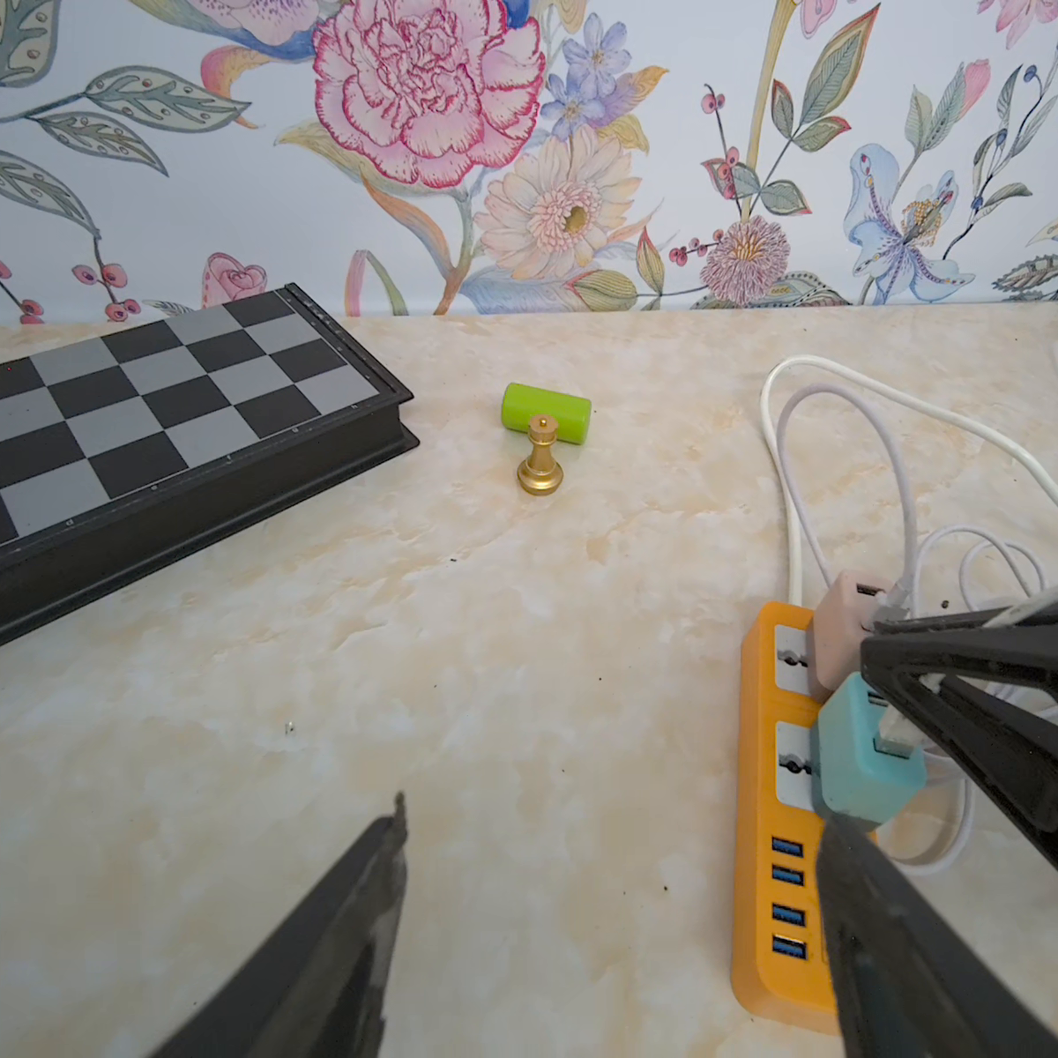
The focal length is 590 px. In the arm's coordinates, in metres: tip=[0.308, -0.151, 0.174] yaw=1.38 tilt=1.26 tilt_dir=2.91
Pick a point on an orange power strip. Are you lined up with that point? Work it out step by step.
Orange power strip: at (783, 979)
Where the gripper would land, going straight down: (552, 1016)
Offset right in the picture ~ 0.074 m
Offset up in the picture ~ 0.006 m
Picture right, in the arm's axes = (cos(yaw), sin(yaw)) = (cos(1.38), sin(1.38)) = (0.190, 0.982)
Picture up, in the arm's axes = (-sin(yaw), cos(yaw)) = (-0.982, 0.190)
Move = offset right * picture right + offset up * picture up = 0.074 * (0.190, 0.982) + 0.006 * (-0.982, 0.190) = (0.008, 0.074) m
Target = tip + move = (0.308, -0.151) + (0.008, 0.074) = (0.316, -0.077) m
Length of the move = sqrt(0.008**2 + 0.074**2) = 0.074 m
Lined up (within 0.02 m)? 0.074 >= 0.02, so no
